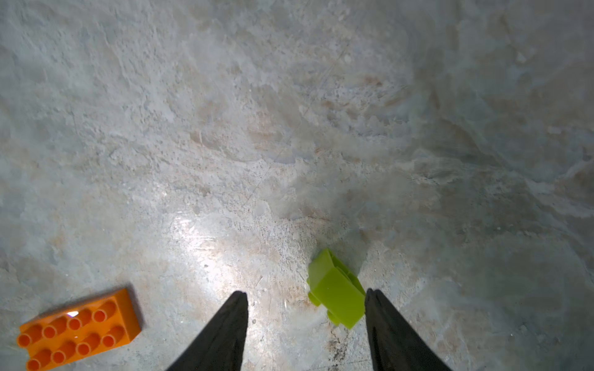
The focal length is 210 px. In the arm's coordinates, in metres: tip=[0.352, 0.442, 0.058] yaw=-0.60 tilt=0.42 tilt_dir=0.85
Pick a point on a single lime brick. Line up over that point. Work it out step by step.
Single lime brick: pixel (335, 290)
Spot straight below the gripper: (299, 258)
Offset right in the image ≈ 0.020 m
Offset up in the image ≈ -0.007 m
Image right, in the arm's axes = (cos(yaw), sin(yaw)) = (cos(-0.60), sin(-0.60)) = (0.825, -0.565)
Image up, in the arm's axes = (-sin(yaw), cos(yaw)) = (0.565, 0.825)
Move = offset right × image right + offset up × image up = 0.020 × (0.825, -0.565) + (-0.007) × (0.565, 0.825) = (0.013, -0.017) m
Goal = tip + move = (0.352, 0.442) + (0.013, -0.017) = (0.365, 0.425) m
Length of the move = √(0.013² + (-0.017)²) = 0.021 m
Lined up to begin with (within 0.02 m)? 0.021 ≥ 0.02, so no
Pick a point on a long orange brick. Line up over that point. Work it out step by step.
Long orange brick: pixel (80, 330)
Spot straight below the gripper: (299, 258)
Offset right in the image ≈ -0.142 m
Offset up in the image ≈ -0.041 m
Image right, in the arm's axes = (cos(yaw), sin(yaw)) = (cos(-0.60), sin(-0.60)) = (0.825, -0.565)
Image up, in the arm's axes = (-sin(yaw), cos(yaw)) = (0.565, 0.825)
Move = offset right × image right + offset up × image up = -0.142 × (0.825, -0.565) + (-0.041) × (0.565, 0.825) = (-0.140, 0.046) m
Goal = tip + move = (0.352, 0.442) + (-0.140, 0.046) = (0.212, 0.488) m
Length of the move = √((-0.140)² + 0.046²) = 0.147 m
Lined up to begin with (within 0.02 m)? 0.147 ≥ 0.02, so no
